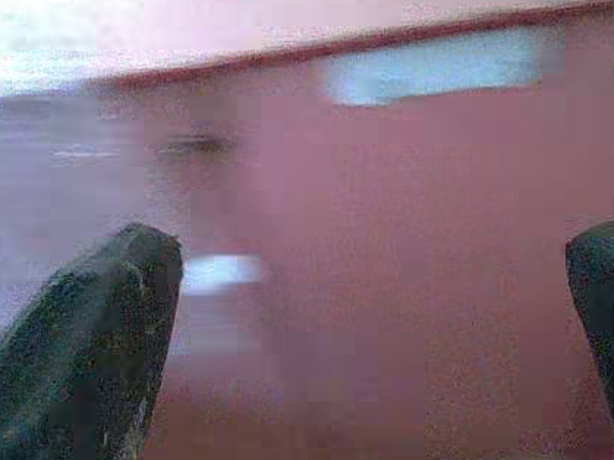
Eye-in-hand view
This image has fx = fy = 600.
**Question:** does pixel (261, 63) sit further than 600 mm away from the lens
Return a boolean.
**Answer:** false

**Question:** Let me know whether pixel (412, 453) is farther from the camera than 1800 mm. Return a boolean.
**Answer:** false

**Question:** checking depth order, pixel (554, 47) or pixel (330, 446) nearer the camera?
**Answer:** pixel (554, 47)

